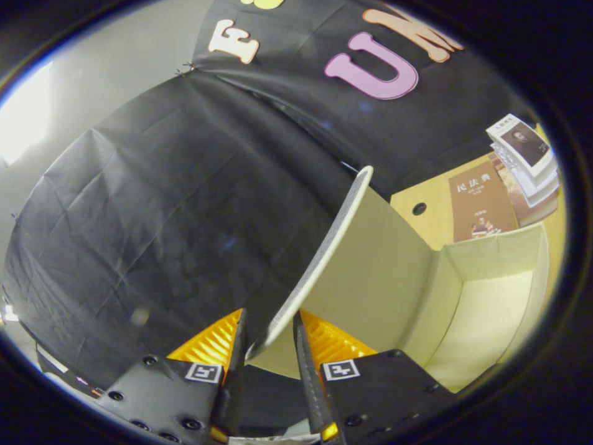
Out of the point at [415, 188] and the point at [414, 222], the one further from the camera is the point at [415, 188].
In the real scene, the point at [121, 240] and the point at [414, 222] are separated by ninety-nine centimetres, point to point.
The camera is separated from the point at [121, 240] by fifty centimetres.
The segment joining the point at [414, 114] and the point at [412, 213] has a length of forty-four centimetres.
